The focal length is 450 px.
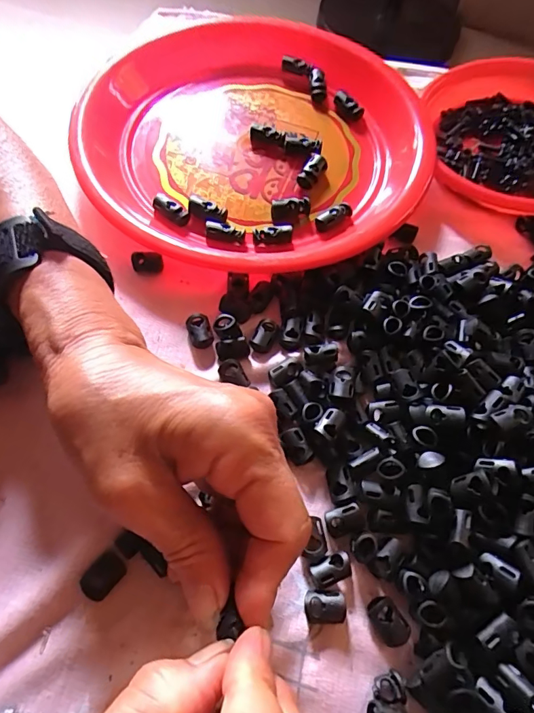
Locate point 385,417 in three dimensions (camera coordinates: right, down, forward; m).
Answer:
(0.067, 0.035, 0.253)

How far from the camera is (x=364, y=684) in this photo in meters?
0.20

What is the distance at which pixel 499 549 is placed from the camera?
0.21 metres

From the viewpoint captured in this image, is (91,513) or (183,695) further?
(91,513)

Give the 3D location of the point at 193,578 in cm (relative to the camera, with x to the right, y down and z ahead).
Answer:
(-2.8, 8.3, 16.4)

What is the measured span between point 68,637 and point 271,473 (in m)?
0.14

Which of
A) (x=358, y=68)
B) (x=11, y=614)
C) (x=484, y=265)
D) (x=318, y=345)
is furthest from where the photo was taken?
(x=358, y=68)

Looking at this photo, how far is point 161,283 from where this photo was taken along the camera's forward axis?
298 mm

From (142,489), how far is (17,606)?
0.11 m

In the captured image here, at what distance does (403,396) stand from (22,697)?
233 millimetres

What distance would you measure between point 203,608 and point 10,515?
0.420ft

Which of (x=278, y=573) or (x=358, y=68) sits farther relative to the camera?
(x=358, y=68)

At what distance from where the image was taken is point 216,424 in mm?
155

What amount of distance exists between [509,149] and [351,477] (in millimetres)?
289

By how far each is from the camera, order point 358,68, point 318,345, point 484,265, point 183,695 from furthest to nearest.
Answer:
point 358,68 > point 484,265 > point 318,345 > point 183,695

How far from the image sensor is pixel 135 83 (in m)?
0.32

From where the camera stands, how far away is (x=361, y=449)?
0.24 meters

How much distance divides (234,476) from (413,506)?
4.44 inches

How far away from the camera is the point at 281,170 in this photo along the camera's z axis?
1.121 feet

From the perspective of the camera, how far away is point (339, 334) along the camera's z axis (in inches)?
11.05

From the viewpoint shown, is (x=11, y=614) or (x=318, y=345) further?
(x=318, y=345)

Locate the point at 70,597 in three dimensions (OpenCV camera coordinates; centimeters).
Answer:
(-9.4, 11.6, 20.8)

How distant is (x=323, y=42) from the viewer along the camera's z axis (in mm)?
383
